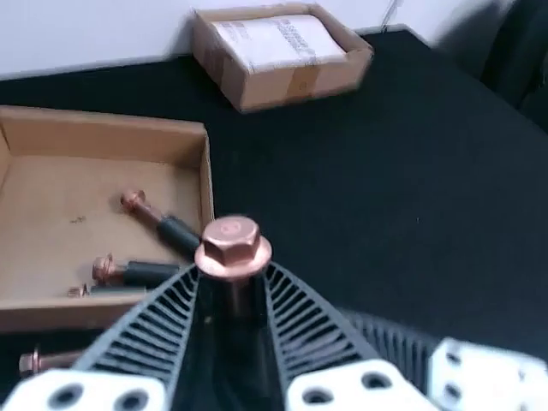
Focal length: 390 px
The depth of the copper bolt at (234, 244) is 0.108 m.
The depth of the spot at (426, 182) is 0.434 m.
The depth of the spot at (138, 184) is 0.345 m.
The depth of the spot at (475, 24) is 0.870 m.
